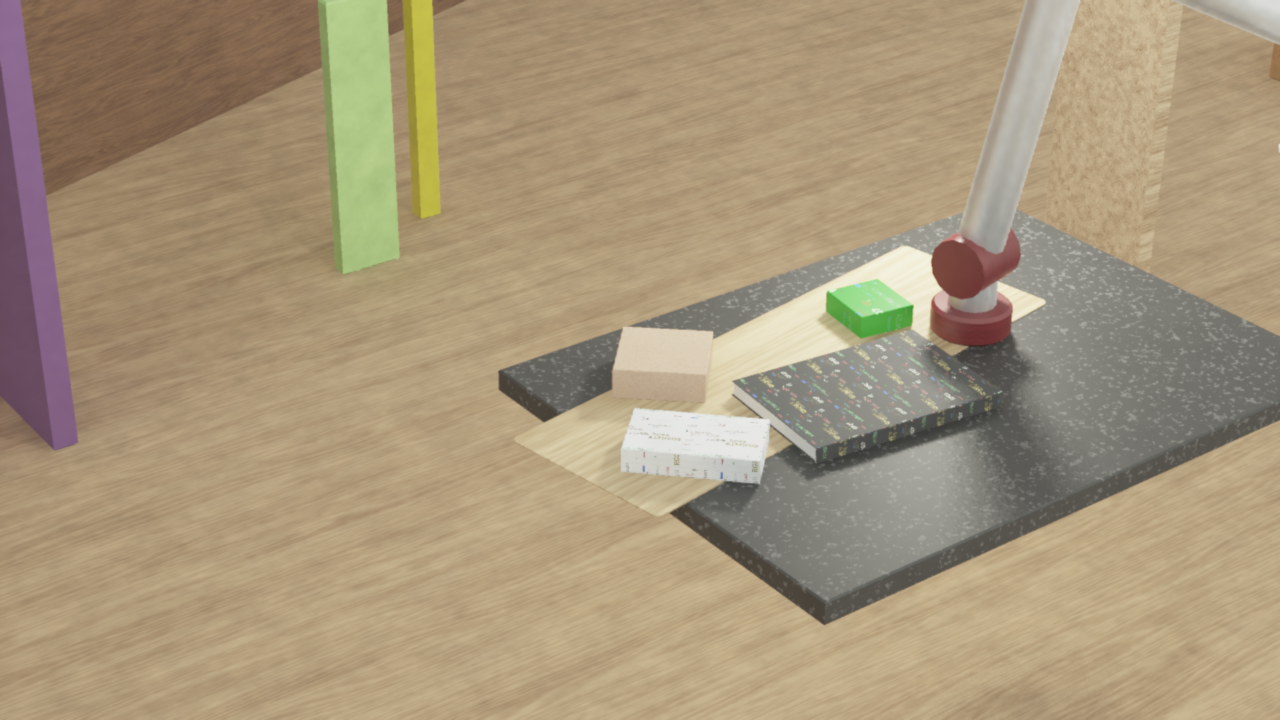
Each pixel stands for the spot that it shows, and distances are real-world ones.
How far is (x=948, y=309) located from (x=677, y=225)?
2114mm

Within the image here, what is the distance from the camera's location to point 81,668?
3.33 m

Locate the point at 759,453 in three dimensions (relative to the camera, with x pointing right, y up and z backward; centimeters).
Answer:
(12.1, -9.5, -231.0)

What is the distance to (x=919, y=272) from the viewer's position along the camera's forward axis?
2.73 m

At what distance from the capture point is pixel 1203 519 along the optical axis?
369.5cm

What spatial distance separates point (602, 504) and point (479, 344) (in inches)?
23.50

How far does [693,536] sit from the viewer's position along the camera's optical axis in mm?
3642

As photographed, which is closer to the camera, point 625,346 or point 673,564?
point 625,346

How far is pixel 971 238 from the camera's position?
2.52 metres

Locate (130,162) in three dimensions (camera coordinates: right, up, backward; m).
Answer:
(-1.101, 0.427, -4.922)

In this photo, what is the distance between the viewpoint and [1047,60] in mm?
2386

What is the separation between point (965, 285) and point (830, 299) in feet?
0.55

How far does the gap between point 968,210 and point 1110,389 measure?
250 mm

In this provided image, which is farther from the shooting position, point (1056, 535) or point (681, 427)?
point (1056, 535)

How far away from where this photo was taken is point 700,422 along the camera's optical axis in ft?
7.75

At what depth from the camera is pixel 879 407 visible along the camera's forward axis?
241.3cm

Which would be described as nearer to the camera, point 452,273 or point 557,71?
point 452,273
